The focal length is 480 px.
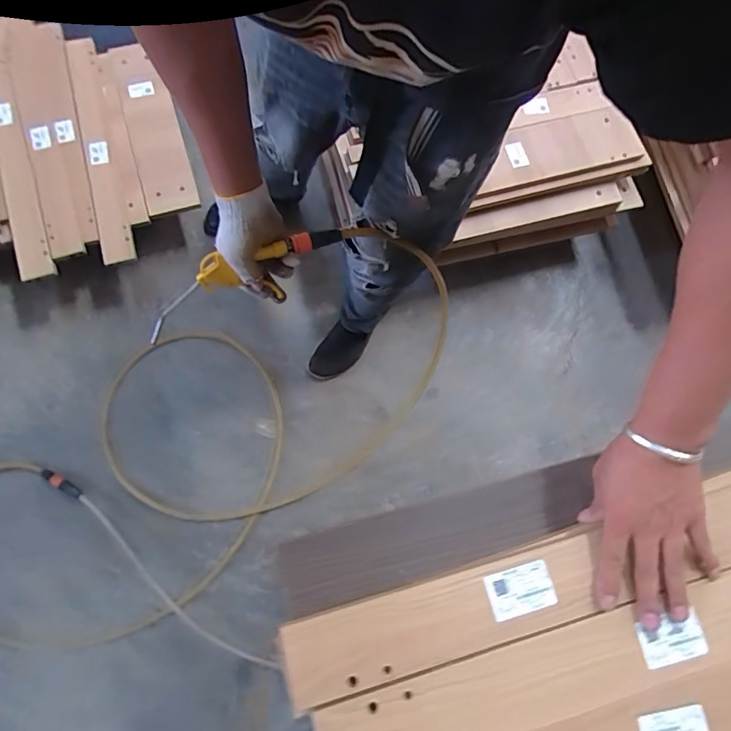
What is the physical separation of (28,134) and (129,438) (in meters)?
0.76

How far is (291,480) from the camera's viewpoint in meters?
1.11

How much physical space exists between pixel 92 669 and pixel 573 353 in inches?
51.07

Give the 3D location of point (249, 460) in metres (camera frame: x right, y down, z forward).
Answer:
(-0.275, 0.227, 1.130)

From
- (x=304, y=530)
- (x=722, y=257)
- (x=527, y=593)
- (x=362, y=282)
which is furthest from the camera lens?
(x=304, y=530)

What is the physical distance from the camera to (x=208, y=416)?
45.24 inches

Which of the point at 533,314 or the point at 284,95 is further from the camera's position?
the point at 533,314

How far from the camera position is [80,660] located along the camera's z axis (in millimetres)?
966

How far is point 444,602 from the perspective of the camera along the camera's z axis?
44.0 cm

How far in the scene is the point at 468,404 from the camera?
119.0 cm

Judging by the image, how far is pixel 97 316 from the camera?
3.927ft

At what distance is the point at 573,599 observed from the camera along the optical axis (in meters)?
0.45

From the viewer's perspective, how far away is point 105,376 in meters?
1.16

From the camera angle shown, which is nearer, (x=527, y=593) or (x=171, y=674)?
(x=527, y=593)

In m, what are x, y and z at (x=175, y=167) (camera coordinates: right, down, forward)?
(-0.465, -0.483, 1.160)

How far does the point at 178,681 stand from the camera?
0.97 metres

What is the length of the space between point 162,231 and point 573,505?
3.914ft

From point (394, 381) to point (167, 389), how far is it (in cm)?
55.6

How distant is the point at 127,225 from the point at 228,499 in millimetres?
681

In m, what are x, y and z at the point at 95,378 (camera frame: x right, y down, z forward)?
(-0.660, 0.031, 1.161)

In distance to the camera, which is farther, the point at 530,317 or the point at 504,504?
the point at 530,317

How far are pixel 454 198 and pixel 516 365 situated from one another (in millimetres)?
666

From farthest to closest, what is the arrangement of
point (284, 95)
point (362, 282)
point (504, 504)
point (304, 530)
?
point (304, 530), point (362, 282), point (284, 95), point (504, 504)
